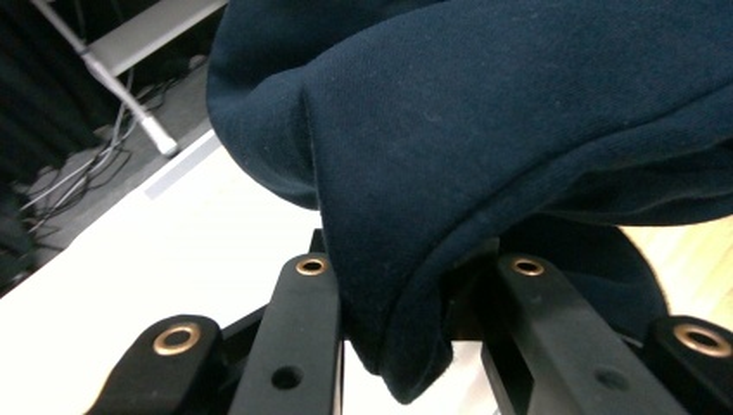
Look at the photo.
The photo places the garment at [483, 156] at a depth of 61 mm.
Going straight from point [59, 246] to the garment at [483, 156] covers 1867 mm.
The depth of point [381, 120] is 70 mm.
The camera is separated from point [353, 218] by 69 mm.
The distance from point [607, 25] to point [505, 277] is 47 mm.
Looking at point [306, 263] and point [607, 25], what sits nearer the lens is point [607, 25].
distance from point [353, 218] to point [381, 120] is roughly 19 mm
